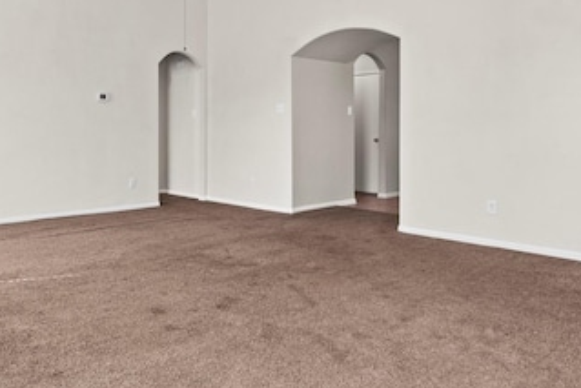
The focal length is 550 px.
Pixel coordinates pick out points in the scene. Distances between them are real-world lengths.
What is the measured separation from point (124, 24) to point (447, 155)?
3.96 metres

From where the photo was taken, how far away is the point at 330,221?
6362mm

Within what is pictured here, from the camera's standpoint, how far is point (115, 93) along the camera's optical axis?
6.43 meters

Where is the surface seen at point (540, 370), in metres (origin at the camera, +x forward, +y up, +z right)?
(2.79, -0.75, 1.06)

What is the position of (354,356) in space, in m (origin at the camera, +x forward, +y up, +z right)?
(2.78, -0.74, 0.27)

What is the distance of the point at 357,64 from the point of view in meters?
8.90

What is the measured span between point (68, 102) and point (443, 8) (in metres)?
4.06

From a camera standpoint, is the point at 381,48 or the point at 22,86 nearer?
the point at 22,86

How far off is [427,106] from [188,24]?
133 inches

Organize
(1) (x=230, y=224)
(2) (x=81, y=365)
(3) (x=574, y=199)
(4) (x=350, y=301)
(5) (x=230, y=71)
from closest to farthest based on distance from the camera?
(2) (x=81, y=365), (4) (x=350, y=301), (3) (x=574, y=199), (1) (x=230, y=224), (5) (x=230, y=71)

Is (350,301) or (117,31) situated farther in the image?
(117,31)

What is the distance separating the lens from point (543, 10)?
4.94 meters

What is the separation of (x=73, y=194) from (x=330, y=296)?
3.73 meters

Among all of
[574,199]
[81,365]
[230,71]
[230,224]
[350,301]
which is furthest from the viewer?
[230,71]

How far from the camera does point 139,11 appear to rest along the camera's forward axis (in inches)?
259

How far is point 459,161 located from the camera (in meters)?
5.55

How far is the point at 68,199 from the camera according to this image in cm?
611

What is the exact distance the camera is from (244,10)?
705cm

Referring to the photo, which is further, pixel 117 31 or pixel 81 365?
pixel 117 31

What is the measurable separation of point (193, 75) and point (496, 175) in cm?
416

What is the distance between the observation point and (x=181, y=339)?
9.32ft

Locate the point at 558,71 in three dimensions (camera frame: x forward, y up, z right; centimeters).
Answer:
(496, 103, 214)

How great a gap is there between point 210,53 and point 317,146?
6.47 ft
